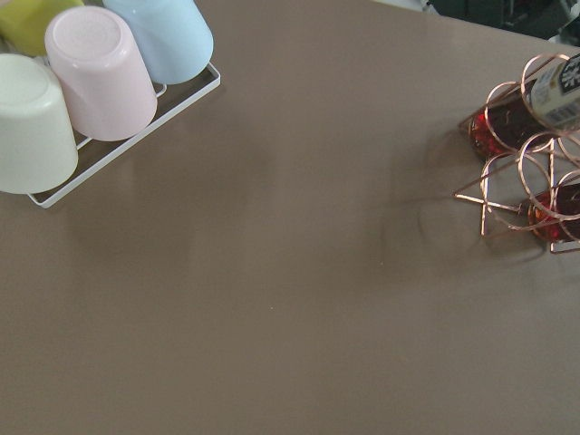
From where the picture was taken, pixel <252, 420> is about 40.9cm away.
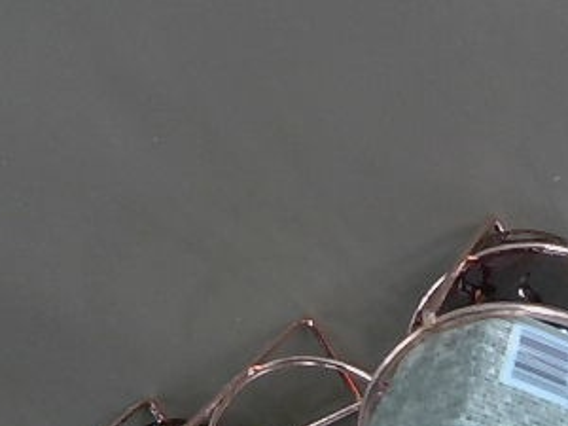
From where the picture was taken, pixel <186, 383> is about 38.4cm away.
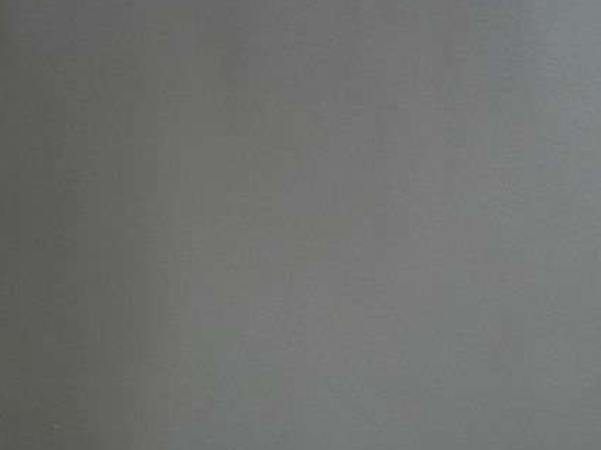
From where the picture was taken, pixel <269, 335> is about 33.9cm away.
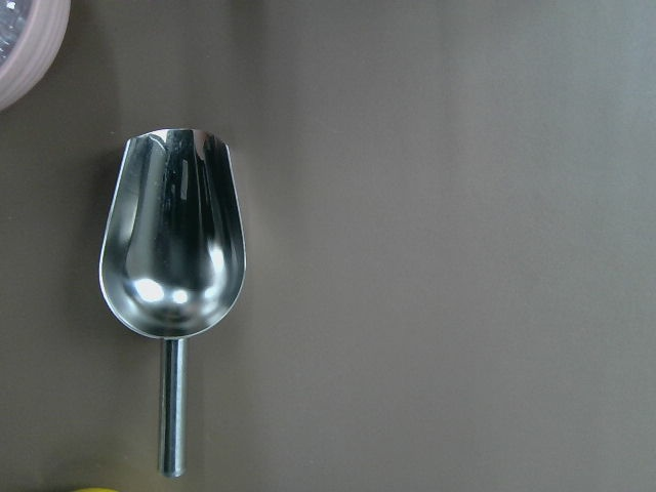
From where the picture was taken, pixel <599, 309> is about 39.2cm away.
